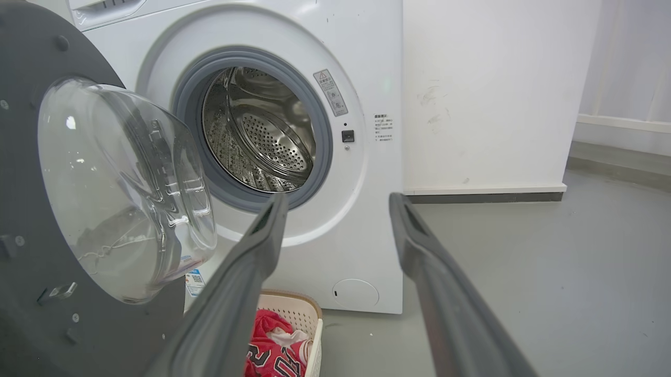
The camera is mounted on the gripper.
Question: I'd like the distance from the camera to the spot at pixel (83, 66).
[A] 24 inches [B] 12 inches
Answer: [B] 12 inches

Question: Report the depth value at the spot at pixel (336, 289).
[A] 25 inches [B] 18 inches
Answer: [A] 25 inches

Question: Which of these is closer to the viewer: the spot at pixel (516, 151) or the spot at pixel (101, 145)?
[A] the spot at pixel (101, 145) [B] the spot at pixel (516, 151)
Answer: [A] the spot at pixel (101, 145)

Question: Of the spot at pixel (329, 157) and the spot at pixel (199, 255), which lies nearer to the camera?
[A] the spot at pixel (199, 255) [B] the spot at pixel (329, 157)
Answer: [A] the spot at pixel (199, 255)

